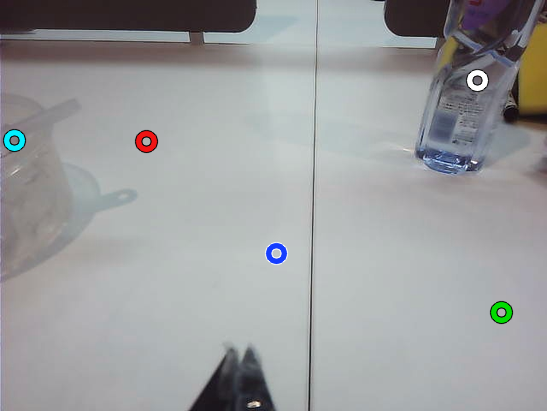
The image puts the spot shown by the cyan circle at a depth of 26.4 cm.
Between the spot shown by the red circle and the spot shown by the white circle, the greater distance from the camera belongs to the spot shown by the red circle.
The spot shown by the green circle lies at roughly 23.9 cm from the camera.
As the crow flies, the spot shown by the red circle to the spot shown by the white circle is 31.0 cm.
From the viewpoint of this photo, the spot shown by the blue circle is 27.7 cm away.
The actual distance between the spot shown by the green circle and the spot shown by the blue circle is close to 14.6 cm.
